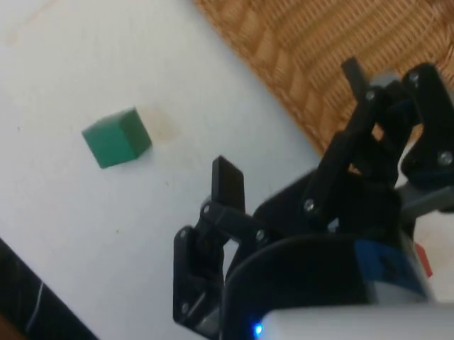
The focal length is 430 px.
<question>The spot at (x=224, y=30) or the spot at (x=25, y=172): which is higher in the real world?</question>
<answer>the spot at (x=224, y=30)</answer>
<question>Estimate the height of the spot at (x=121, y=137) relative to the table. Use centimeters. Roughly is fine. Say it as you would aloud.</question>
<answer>five centimetres</answer>
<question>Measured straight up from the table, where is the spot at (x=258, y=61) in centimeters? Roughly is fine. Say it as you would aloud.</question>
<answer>six centimetres</answer>
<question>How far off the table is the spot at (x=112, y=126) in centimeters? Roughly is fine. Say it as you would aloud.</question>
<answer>five centimetres</answer>
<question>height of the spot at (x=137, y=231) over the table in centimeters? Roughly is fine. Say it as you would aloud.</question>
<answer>zero centimetres</answer>
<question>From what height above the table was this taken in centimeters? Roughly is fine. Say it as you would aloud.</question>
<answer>forty-six centimetres</answer>
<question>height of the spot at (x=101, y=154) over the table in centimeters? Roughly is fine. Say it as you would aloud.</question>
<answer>five centimetres</answer>
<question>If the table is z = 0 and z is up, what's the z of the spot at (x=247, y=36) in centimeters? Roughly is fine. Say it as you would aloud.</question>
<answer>five centimetres</answer>
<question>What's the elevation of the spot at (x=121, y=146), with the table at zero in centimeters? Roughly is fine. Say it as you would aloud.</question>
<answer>five centimetres</answer>
